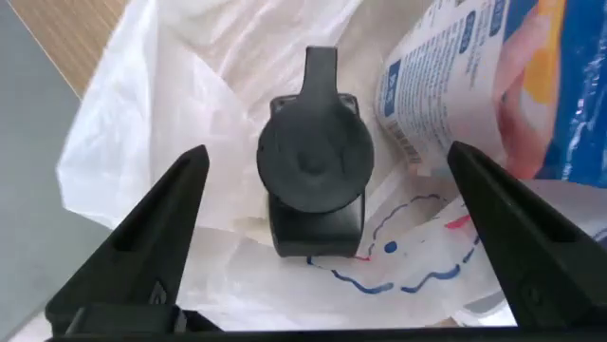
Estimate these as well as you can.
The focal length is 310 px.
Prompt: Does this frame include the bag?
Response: Yes

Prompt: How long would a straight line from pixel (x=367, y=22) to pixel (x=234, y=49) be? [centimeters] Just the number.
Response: 8.4

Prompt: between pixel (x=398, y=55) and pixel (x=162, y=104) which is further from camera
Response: pixel (x=398, y=55)

